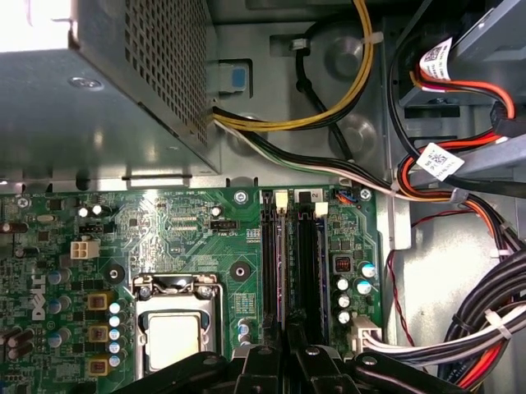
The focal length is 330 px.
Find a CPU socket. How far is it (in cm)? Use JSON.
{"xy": [177, 305], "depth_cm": 18.4}
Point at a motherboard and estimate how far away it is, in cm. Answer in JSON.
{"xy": [123, 283], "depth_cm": 19.1}
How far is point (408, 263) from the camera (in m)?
0.199
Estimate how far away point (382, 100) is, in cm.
20.1
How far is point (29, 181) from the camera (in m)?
0.202
